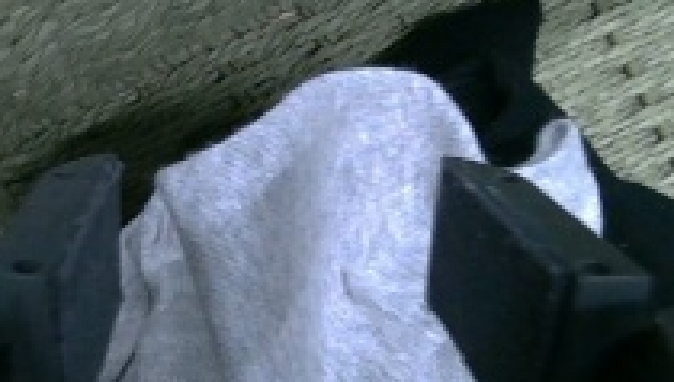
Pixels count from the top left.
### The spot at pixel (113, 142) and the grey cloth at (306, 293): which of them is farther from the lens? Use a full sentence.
Ranking the spot at pixel (113, 142) and the grey cloth at (306, 293) by depth, the farther comes out as the spot at pixel (113, 142).

